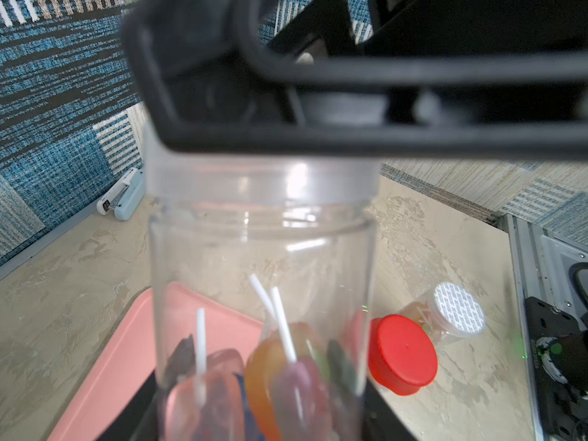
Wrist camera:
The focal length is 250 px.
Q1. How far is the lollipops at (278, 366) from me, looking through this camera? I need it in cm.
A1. 6cm.

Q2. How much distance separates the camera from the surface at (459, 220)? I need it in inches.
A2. 23in.

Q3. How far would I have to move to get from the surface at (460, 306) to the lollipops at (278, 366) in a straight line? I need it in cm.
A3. 31cm.

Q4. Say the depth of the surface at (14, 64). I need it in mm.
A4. 254mm.

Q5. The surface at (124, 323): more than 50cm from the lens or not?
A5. No.

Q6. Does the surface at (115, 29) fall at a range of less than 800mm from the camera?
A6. Yes.

